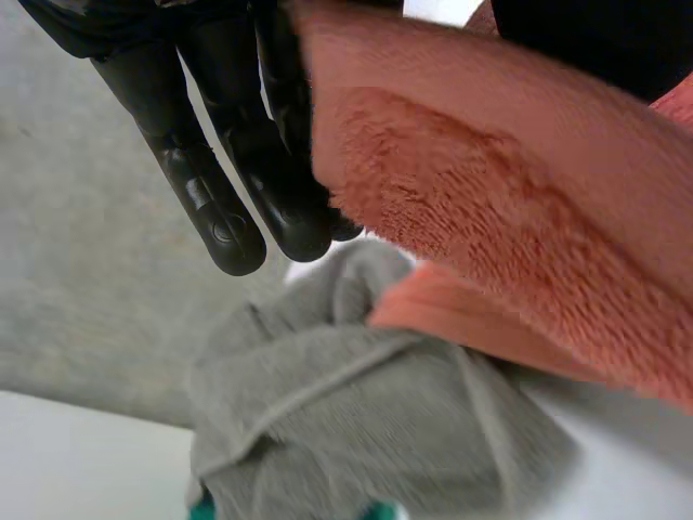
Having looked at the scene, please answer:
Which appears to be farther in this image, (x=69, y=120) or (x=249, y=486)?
(x=69, y=120)

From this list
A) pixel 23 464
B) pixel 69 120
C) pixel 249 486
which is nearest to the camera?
pixel 249 486

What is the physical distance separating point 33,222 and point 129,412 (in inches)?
11.48

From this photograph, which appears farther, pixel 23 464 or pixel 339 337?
pixel 23 464

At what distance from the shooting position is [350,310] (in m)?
0.284

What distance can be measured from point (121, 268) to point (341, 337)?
47.7cm

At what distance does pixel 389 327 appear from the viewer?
20.1cm

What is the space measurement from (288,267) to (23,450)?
1.265 ft

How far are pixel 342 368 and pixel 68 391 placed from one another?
55.0 cm

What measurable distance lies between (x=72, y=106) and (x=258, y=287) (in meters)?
0.337

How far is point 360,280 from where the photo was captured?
301 millimetres

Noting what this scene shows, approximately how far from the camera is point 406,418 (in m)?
0.184

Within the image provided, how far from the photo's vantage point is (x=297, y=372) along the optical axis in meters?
0.228

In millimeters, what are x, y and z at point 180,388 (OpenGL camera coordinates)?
(-251, -187, -634)

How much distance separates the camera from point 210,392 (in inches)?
10.59

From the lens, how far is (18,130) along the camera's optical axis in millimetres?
517

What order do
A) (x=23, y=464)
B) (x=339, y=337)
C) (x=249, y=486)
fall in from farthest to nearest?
(x=23, y=464) > (x=249, y=486) > (x=339, y=337)

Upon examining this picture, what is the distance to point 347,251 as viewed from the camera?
36.9cm

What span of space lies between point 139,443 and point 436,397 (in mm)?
515

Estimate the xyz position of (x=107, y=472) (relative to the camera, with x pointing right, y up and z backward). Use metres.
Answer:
(-0.273, -0.238, -0.479)

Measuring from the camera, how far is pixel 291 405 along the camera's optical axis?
0.219 m

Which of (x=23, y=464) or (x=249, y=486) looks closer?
(x=249, y=486)

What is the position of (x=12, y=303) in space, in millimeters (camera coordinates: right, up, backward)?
(-433, -52, -544)
